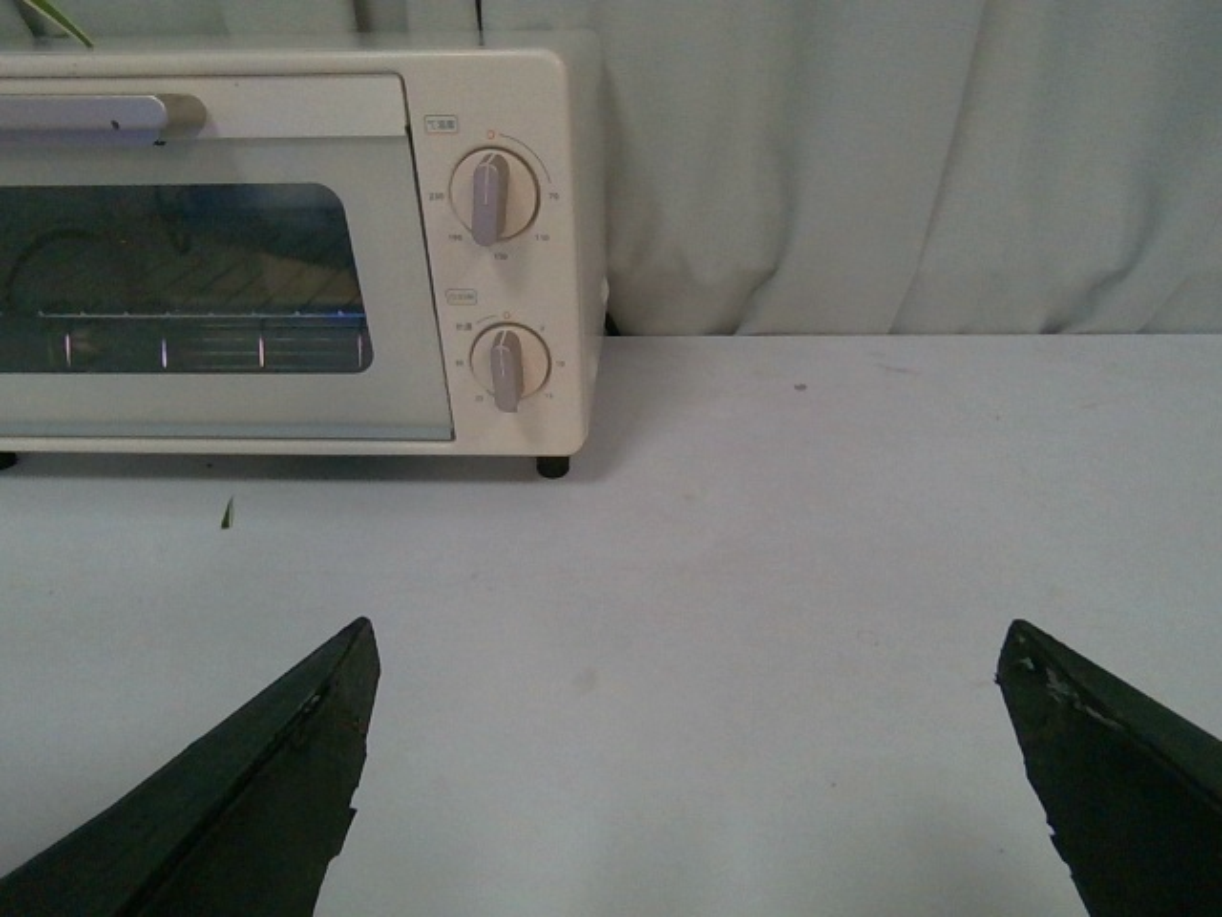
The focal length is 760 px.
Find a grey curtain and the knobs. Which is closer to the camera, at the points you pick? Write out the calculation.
Grey curtain: pixel (917, 155), depth ≈ 49.6 cm
Knobs: pixel (493, 199), depth ≈ 30.3 cm
Comparison: 30.3 < 49.6
Closer to the camera: knobs
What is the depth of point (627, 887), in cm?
22.5
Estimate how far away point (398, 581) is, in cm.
34.6
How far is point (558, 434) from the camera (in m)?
0.375
